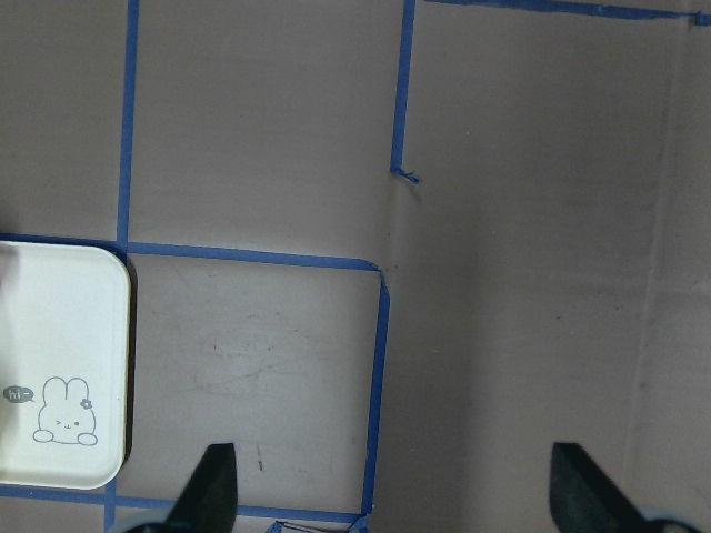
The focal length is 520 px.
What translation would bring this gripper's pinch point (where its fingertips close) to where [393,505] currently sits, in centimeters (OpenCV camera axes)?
(2.1, 16.6, 32.4)

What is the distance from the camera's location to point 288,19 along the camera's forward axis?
17.79 inches

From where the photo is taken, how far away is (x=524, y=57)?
0.455m

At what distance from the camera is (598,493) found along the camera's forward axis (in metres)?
0.118

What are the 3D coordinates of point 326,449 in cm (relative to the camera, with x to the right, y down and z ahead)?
(-3.0, 16.8, 48.0)

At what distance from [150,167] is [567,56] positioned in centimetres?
38.3

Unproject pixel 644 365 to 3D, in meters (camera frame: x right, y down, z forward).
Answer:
(0.265, 0.090, 0.476)

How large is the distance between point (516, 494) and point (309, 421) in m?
0.206

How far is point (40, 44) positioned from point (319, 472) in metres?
0.460

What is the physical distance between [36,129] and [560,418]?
1.783 feet

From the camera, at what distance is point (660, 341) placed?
0.474m

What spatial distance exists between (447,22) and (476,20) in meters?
0.026

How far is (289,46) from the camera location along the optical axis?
0.454 metres

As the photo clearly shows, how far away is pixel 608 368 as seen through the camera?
1.561ft

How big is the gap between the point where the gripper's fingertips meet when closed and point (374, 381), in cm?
31.9

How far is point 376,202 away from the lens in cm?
46.4

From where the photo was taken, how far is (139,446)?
0.479 metres

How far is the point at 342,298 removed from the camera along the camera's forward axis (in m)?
0.470

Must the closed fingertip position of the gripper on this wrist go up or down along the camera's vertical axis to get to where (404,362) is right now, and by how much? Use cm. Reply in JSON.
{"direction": "down", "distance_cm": 2.9}

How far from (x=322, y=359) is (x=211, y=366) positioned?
0.336 feet

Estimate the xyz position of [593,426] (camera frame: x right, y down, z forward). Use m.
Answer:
(0.219, 0.148, 0.480)

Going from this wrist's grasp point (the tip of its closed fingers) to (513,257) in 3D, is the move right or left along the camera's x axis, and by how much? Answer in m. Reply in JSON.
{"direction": "right", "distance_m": 0.129}
